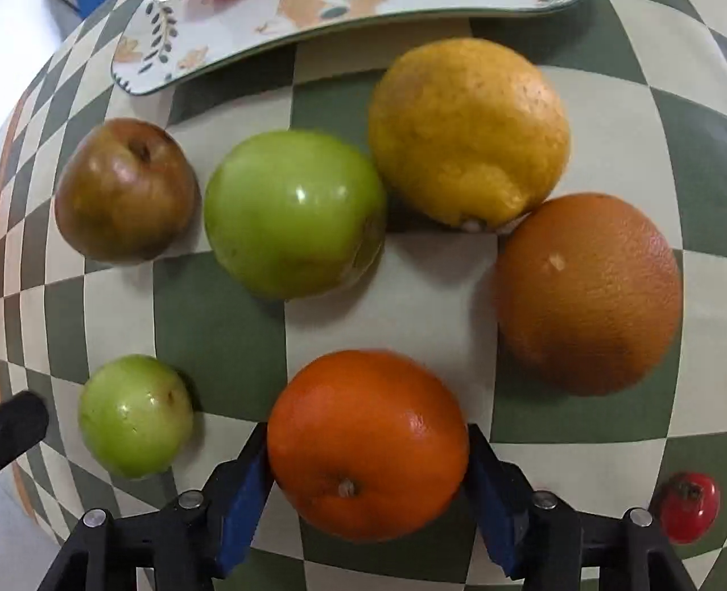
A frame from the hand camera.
(1) Compute the depth difference, the checkered bench at (221, 324) minus the point at (666, 333). No need to be exact. Don't use digits.
Solution: Eight centimetres.
(2) Compute the depth difference, the point at (593, 83) minus the point at (553, 255). No need to be exact. Don't use digits.
Solution: Three centimetres.
(3) Compute the depth difference, the point at (276, 48) minus the bright orange at (367, 446). No need to be exact. Don't use digits.
Solution: Six centimetres.
